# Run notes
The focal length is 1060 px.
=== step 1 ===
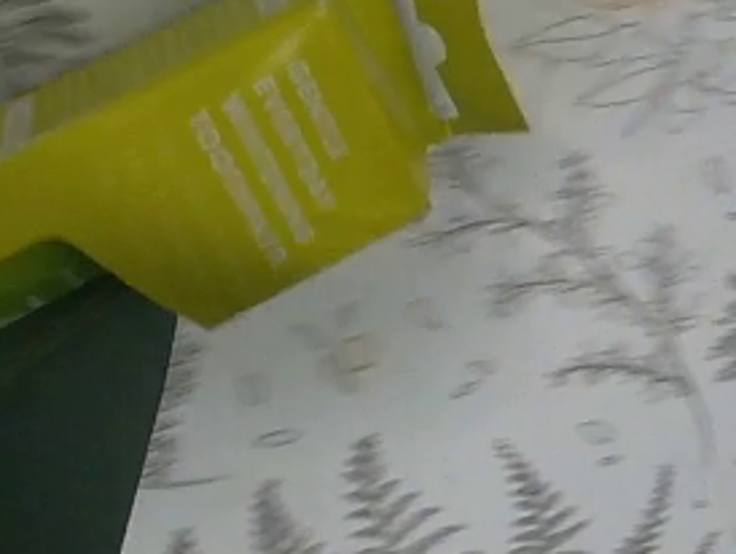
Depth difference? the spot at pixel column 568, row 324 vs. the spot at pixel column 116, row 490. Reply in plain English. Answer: The distance from the camera to the spot at pixel column 568, row 324 minus the distance to the spot at pixel column 116, row 490 comes out to 0.068 m.
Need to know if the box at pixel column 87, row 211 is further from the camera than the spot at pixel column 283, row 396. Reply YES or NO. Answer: NO
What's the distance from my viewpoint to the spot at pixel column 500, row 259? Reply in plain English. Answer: In this image, the depth of the spot at pixel column 500, row 259 is roughly 0.193 m.
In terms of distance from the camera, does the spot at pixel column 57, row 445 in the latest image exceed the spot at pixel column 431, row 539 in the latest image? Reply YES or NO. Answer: NO
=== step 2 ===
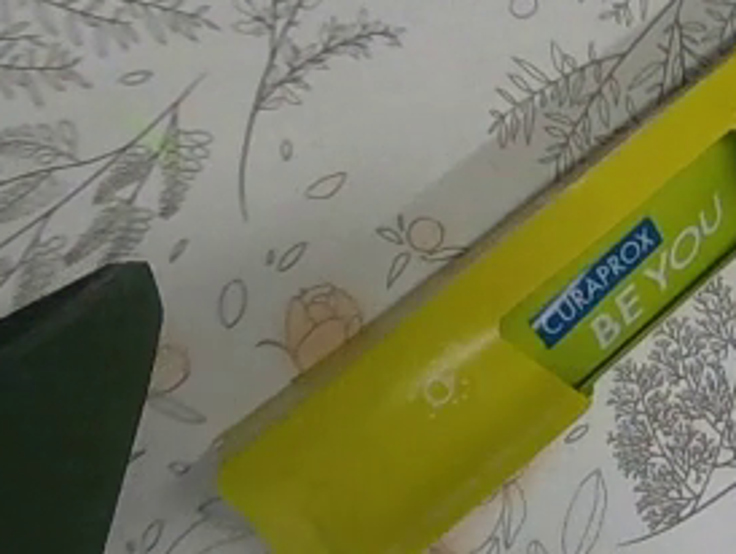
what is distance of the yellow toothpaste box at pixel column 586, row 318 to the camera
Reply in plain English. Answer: The depth of the yellow toothpaste box at pixel column 586, row 318 is 0.203 m.
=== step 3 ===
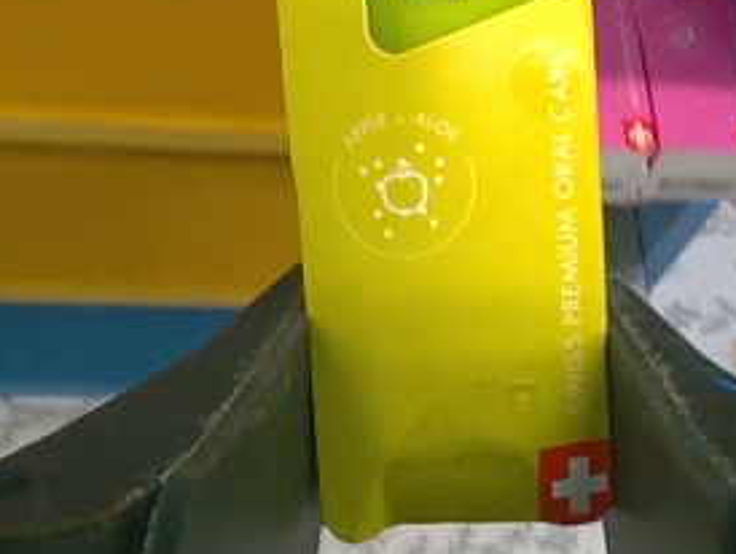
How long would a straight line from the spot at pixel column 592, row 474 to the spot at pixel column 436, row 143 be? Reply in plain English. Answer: distance from the spot at pixel column 592, row 474 to the spot at pixel column 436, row 143 is roughly 0.043 m
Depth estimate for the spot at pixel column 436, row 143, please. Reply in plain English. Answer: The spot at pixel column 436, row 143 lies at roughly 0.116 m from the camera.
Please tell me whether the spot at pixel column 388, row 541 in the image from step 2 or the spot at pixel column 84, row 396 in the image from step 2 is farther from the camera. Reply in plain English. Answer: Of the spot at pixel column 388, row 541 in the image from step 2 and the spot at pixel column 84, row 396 in the image from step 2, the camera is farther from the spot at pixel column 388, row 541 in the image from step 2.
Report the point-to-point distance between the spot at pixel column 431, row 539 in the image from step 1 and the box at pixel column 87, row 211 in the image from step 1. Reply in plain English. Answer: A straight line from the spot at pixel column 431, row 539 in the image from step 1 to the box at pixel column 87, row 211 in the image from step 1 would be 0.118 m long.
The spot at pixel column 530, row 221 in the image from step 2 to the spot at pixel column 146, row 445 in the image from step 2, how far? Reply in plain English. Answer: Measured in 3D, the distance from the spot at pixel column 530, row 221 in the image from step 2 to the spot at pixel column 146, row 445 in the image from step 2 is 0.090 m.
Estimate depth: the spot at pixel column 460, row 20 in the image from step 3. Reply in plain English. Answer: The spot at pixel column 460, row 20 in the image from step 3 has a depth from the camera of 0.113 m.
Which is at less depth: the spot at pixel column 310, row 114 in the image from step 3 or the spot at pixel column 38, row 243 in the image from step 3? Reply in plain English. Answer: Of the spot at pixel column 310, row 114 in the image from step 3 and the spot at pixel column 38, row 243 in the image from step 3, the shallower in depth is the spot at pixel column 310, row 114 in the image from step 3.
